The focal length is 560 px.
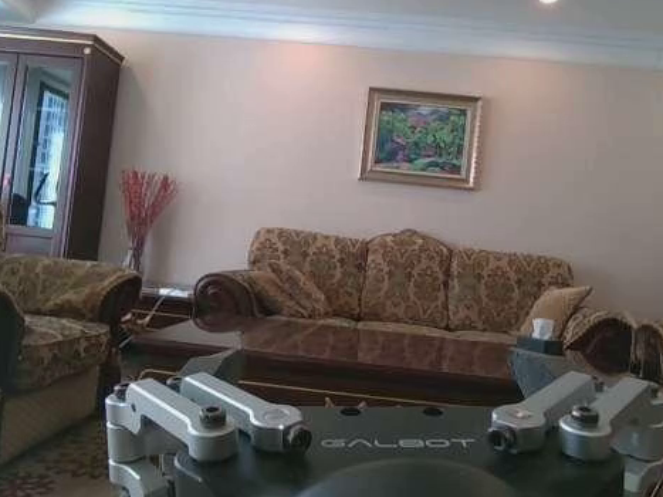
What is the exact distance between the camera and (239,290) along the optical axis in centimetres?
293.3

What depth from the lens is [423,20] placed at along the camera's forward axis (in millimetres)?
3733

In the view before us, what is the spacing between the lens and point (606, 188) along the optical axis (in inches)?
142.18

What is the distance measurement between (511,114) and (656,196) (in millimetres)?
1097

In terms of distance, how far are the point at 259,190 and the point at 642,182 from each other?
8.435ft

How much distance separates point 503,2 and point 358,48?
3.249 feet

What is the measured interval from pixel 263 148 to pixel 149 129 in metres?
0.819

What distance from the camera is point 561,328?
2.865m

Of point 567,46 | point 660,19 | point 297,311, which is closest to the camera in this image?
point 297,311

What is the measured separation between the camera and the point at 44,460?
6.504 ft

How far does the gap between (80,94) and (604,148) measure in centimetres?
342.4

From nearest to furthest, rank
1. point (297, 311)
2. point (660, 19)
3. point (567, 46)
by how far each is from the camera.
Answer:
1. point (297, 311)
2. point (660, 19)
3. point (567, 46)

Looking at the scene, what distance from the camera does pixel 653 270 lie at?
3.561 metres

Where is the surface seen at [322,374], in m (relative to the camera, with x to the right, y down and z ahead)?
(-0.026, 0.381, 1.708)

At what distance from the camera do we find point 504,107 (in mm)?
3691

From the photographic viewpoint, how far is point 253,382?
1749 millimetres

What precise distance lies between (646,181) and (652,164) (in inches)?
4.79

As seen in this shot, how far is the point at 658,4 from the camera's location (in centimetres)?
319.6

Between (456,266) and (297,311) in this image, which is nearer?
(297,311)

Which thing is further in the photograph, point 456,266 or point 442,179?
point 442,179

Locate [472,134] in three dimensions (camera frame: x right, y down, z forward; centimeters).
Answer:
(94.5, -77.2, 369.4)

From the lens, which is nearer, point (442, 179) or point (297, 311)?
point (297, 311)

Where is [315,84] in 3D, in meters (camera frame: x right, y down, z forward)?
(-0.108, -1.135, 3.811)
